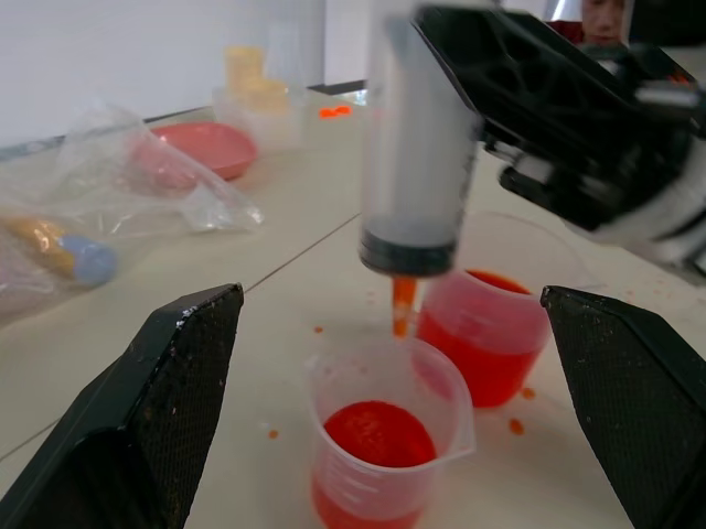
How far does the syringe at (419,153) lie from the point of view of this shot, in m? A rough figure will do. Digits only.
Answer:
0.14
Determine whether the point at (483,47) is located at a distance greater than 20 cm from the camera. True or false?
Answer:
false
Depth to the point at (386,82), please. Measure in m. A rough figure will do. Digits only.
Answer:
0.13
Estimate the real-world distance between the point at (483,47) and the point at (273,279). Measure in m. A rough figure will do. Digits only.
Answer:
0.31
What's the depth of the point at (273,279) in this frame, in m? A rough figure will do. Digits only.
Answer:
0.39
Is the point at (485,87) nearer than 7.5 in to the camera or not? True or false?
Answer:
true
